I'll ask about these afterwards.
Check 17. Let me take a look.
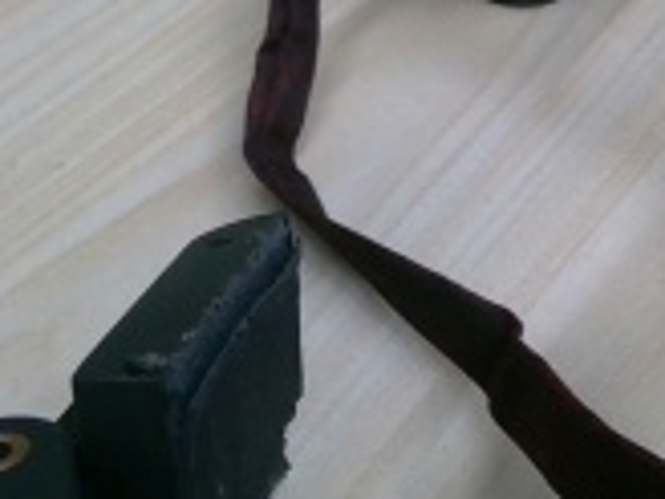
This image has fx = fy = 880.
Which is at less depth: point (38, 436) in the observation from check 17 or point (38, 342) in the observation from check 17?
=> Point (38, 436) in the observation from check 17.
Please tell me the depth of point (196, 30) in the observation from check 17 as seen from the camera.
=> 20.3 cm.
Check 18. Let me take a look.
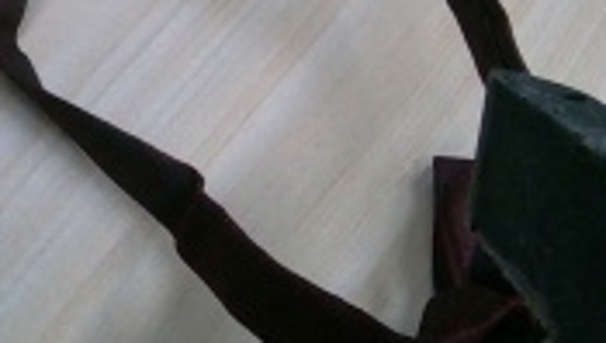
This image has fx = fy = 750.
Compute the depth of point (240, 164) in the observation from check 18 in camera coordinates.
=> 17.8 cm.
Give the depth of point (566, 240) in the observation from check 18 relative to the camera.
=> 8.9 cm.
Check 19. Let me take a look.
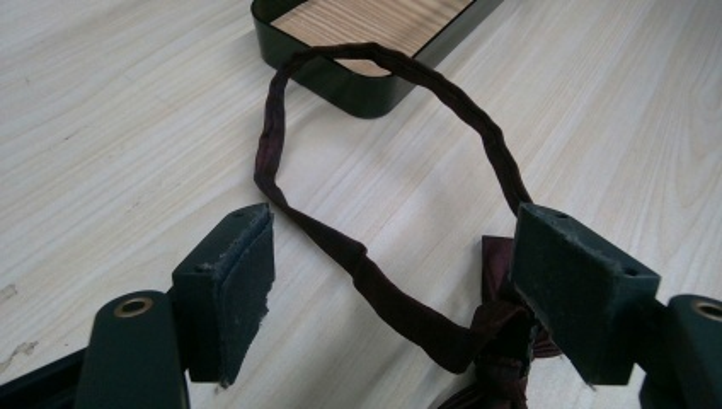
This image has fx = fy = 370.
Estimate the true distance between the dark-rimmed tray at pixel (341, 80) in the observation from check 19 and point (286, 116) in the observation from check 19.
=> 3.7 cm.
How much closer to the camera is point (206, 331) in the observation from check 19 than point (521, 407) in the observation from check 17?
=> 7.7 cm.
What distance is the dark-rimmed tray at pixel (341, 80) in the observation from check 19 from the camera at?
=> 19.5 cm.
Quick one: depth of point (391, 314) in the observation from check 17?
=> 16.6 cm.
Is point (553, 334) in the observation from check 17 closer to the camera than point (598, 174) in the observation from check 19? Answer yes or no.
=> Yes.
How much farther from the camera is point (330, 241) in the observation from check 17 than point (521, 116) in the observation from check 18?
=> 7.6 cm.
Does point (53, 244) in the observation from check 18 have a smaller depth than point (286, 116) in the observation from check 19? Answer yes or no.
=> Yes.
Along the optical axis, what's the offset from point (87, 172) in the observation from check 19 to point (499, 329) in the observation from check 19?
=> -7.0 cm.
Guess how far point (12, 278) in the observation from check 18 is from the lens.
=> 15.3 cm.
